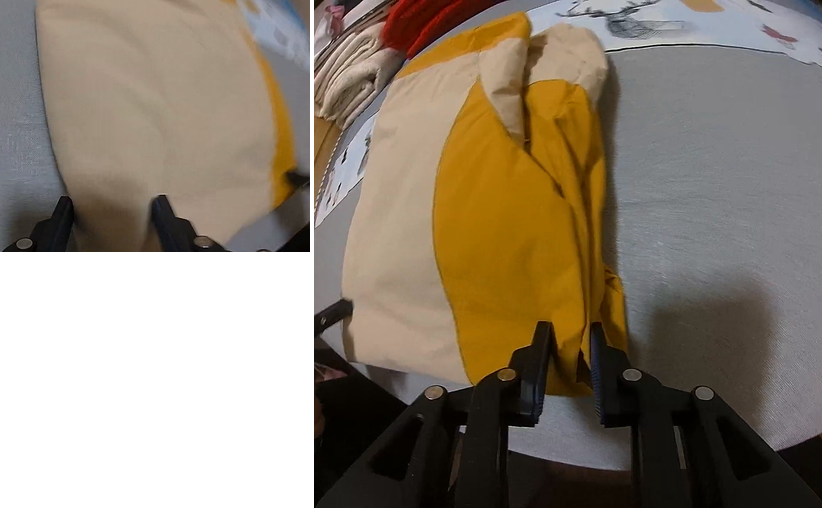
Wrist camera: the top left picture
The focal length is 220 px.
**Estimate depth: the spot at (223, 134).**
16.2 centimetres.

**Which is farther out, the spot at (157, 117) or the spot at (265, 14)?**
The spot at (265, 14).

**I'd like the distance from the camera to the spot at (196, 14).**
18.7 centimetres.

